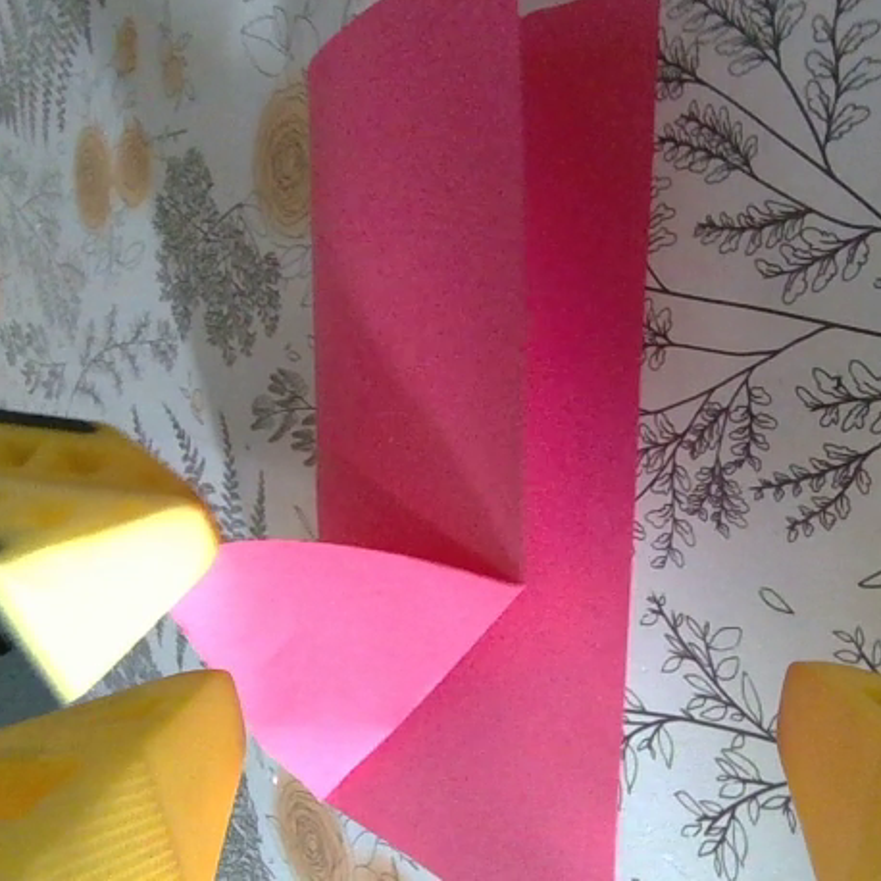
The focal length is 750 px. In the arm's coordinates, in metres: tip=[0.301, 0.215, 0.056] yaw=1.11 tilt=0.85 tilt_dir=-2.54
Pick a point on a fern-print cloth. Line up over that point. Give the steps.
Fern-print cloth: at (878, 379)
Going straight down, the gripper lands at: (694, 617)
Gap right in the image ~ 0.028 m
Gap up in the image ~ 0.040 m
Image right, in the arm's axes = (cos(yaw), sin(yaw)) = (cos(1.11), sin(1.11)) = (0.445, 0.896)
Image up, in the arm's axes = (-sin(yaw), cos(yaw)) = (-0.896, 0.445)
Move = gap right * image right + gap up * image up = 0.028 * (0.445, 0.896) + 0.040 * (-0.896, 0.445) = (-0.023, 0.043) m
Target = tip + move = (0.301, 0.215) + (-0.023, 0.043) = (0.278, 0.258) m
Distance to move = sqrt((-0.023)**2 + 0.043**2) = 0.049 m
Lined up already (within 0.02 m)? 0.049 >= 0.02, so no
